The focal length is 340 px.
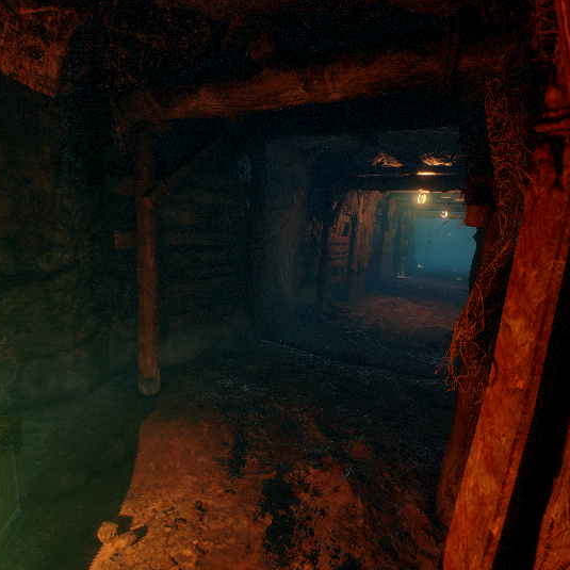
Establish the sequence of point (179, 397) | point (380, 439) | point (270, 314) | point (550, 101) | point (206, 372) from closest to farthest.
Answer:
1. point (550, 101)
2. point (380, 439)
3. point (179, 397)
4. point (206, 372)
5. point (270, 314)

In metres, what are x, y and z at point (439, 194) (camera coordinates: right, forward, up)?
(6.24, 13.65, 3.64)

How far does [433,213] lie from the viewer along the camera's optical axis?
2007cm

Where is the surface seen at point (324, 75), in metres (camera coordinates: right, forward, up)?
(0.33, 2.84, 1.71)

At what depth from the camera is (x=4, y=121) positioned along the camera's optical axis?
349 centimetres

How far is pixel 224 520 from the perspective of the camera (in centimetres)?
303

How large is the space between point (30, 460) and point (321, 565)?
10.5ft

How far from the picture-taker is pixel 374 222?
13032 mm

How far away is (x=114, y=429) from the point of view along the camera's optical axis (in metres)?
4.19

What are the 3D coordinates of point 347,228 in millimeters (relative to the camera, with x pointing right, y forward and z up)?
(2327, 12529, 2065)

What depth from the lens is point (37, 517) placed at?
3.02 metres

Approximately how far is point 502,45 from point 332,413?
4307mm

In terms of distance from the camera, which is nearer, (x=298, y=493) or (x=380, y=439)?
(x=298, y=493)

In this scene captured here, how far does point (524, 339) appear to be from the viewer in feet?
3.96

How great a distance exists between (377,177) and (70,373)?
25.6 ft

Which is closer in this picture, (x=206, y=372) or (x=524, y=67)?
(x=524, y=67)

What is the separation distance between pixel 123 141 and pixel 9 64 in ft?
4.03

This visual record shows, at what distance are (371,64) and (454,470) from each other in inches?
135

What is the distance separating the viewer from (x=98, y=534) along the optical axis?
274cm

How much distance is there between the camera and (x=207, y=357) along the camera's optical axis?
21.6ft

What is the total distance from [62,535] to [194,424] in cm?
160

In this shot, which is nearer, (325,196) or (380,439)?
(380,439)

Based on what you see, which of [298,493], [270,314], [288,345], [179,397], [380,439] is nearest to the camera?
[298,493]
